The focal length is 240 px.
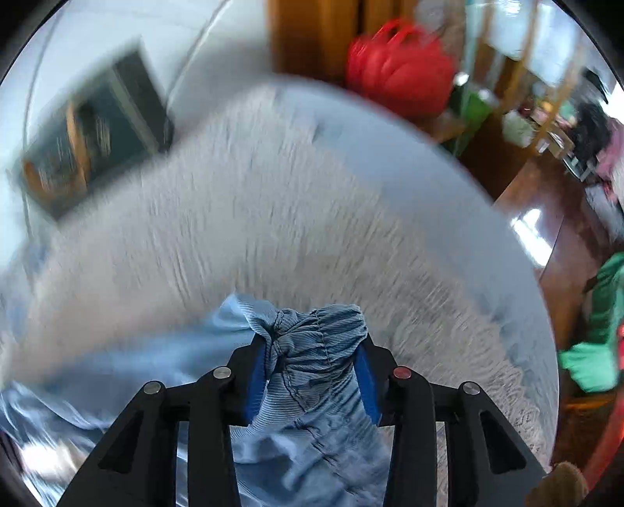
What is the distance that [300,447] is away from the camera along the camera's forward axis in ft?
0.404

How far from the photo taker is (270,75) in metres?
0.329

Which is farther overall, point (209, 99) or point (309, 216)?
point (209, 99)

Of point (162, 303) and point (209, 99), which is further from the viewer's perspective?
point (209, 99)

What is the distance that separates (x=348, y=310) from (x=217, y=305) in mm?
118

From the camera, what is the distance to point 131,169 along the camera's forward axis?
25.3 cm

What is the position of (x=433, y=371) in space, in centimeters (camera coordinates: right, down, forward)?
(9.6, 8.4, 15.5)

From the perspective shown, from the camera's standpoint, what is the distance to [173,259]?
0.203m

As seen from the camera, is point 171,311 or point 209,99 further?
point 209,99

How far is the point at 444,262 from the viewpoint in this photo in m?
0.188

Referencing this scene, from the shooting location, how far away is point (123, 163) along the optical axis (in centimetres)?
23.7

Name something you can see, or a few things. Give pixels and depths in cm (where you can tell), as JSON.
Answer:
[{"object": "dark book", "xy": [98, 128]}, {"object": "white textured tablecloth", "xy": [273, 202], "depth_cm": 21.9}, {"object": "red bag", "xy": [398, 70], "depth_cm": 40.1}]

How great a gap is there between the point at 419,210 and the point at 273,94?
0.902 feet

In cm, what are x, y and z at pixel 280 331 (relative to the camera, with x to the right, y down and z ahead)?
(-1.5, 3.4, 11.6)

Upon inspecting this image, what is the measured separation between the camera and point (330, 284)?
0.187m

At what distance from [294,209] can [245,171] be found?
0.253 feet

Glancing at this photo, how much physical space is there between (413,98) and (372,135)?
418 mm

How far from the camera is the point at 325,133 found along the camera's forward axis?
25.3 centimetres
